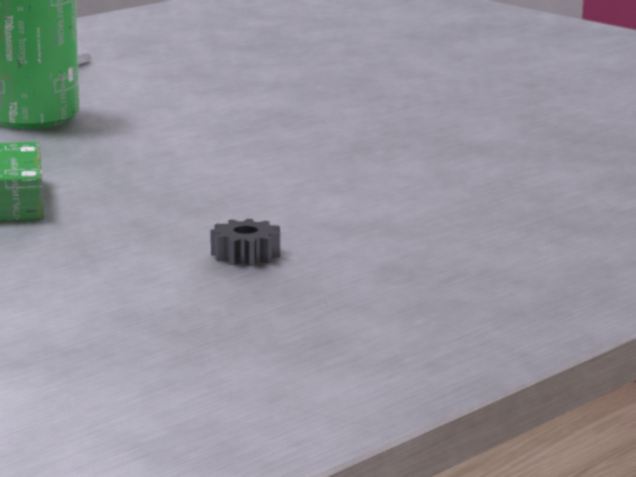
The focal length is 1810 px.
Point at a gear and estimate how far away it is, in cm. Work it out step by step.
Position in the image: (245, 241)
Opposite edges: (211, 242), (280, 242)
Size in pixels = 280 − 211 = 69 px
True size ≈ 4.3 cm
Distance = focal length × true size / size in pixels = 1810 × 4.3 / 69 = 112.8 cm
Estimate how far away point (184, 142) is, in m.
1.367
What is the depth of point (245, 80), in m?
1.543
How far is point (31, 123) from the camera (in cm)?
139.2
